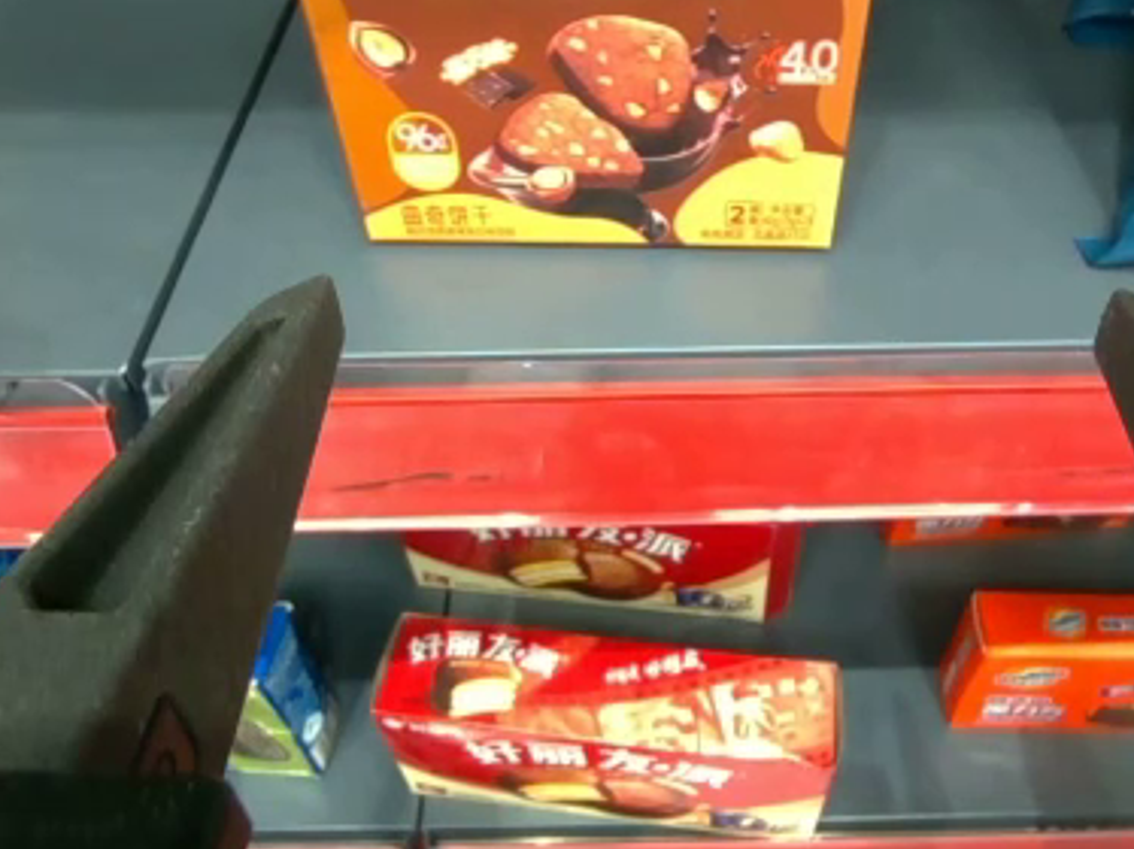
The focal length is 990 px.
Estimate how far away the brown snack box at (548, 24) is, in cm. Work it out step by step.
True span ≈ 13.1 cm
Opposite edges: (310, 24), (865, 24)
Span in pixels = 865 − 310 = 555 px
Depth = focal length × true span ÷ span in pixels = 990 × 13.1 ÷ 555 = 23.4 cm
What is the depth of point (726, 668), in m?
0.502
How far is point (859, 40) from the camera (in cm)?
23.4
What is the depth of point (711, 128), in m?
0.255
